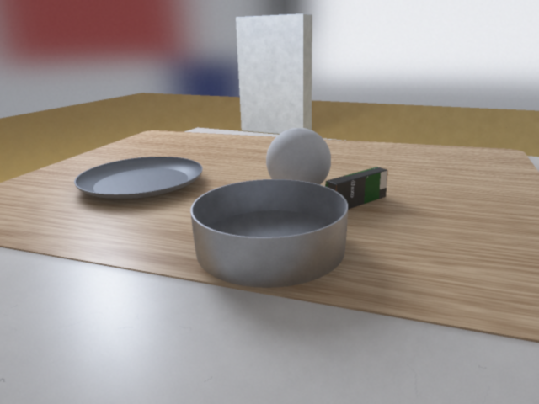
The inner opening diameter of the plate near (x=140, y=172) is 136 millimeters.
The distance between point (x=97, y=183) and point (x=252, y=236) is 243 millimeters.
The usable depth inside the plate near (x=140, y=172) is 11 millimeters.
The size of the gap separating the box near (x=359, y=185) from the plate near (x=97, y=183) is 148 millimeters.
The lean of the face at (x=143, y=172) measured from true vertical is 89 deg.
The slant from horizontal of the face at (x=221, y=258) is 89 deg.
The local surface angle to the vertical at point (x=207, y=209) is 1 deg.
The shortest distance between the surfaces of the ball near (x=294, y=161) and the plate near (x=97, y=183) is 79 millimeters.
